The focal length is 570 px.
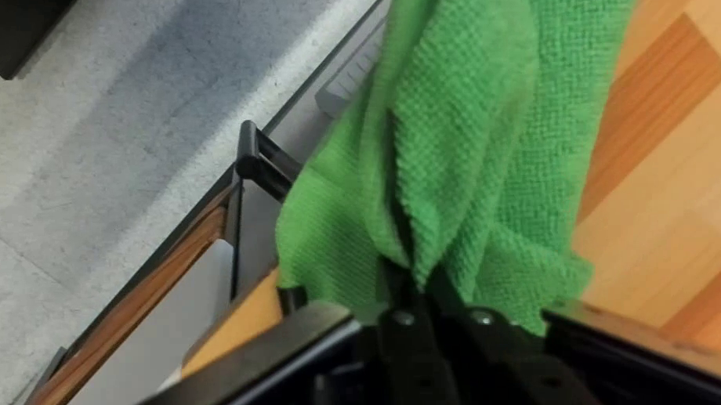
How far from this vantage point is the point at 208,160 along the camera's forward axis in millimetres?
738

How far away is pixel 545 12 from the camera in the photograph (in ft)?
0.579

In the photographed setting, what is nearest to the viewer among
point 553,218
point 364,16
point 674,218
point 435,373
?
point 435,373

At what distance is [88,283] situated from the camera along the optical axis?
75.2 centimetres

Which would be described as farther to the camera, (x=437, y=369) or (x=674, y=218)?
(x=674, y=218)

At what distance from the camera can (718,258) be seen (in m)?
0.232

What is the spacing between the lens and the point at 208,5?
0.705 metres

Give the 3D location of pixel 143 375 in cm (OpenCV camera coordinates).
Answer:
(-11.0, 8.8, 28.0)

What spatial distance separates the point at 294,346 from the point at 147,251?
0.695m

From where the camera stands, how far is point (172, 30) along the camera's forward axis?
0.706 metres

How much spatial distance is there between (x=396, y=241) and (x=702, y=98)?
0.428ft

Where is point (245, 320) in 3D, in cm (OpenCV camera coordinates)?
(-4.3, 4.4, 20.9)

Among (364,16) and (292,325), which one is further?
(364,16)

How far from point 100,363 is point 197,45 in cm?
43.4

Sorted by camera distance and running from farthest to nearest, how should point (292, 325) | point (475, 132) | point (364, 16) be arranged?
point (364, 16) → point (475, 132) → point (292, 325)

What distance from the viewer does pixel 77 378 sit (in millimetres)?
437

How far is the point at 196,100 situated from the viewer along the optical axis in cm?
72.3

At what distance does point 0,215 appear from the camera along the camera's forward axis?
722 mm

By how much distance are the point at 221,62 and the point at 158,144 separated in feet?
0.434

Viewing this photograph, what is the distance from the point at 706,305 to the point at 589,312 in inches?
5.26

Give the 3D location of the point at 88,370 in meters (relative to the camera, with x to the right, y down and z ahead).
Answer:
(-0.212, 0.130, 0.428)

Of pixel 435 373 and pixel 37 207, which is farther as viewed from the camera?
pixel 37 207

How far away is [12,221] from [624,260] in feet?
2.454
